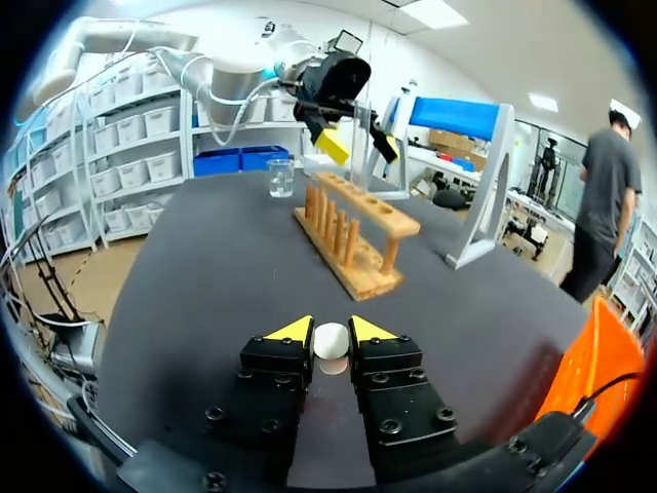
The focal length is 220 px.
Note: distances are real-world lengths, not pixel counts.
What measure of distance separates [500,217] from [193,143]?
84.26 inches

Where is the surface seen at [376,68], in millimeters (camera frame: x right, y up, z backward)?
(570, 2267, -2151)

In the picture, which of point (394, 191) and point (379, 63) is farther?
point (379, 63)

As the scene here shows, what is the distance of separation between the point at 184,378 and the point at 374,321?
0.192 meters

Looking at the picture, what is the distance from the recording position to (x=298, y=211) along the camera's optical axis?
15.81 inches

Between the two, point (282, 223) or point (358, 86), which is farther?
point (282, 223)

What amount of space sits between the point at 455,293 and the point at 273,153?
5.815 feet

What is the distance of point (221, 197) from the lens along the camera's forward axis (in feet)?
1.586

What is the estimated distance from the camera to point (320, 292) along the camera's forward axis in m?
0.241

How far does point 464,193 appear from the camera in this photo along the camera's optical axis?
2937 mm

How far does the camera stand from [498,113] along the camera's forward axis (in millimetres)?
214

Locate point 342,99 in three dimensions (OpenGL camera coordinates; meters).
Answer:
(0.013, 0.198, -0.258)

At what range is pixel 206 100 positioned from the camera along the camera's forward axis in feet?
1.038

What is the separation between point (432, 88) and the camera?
2599 millimetres

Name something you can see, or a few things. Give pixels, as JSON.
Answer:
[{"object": "small white round stopper", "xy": [331, 341]}, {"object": "small glass beaker", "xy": [280, 178]}, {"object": "rack", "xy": [355, 240]}]

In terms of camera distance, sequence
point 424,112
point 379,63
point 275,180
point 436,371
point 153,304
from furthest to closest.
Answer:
point 379,63 > point 275,180 > point 424,112 > point 153,304 > point 436,371

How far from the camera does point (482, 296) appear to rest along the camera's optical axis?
0.241 meters

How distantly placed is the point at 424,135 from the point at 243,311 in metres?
3.654
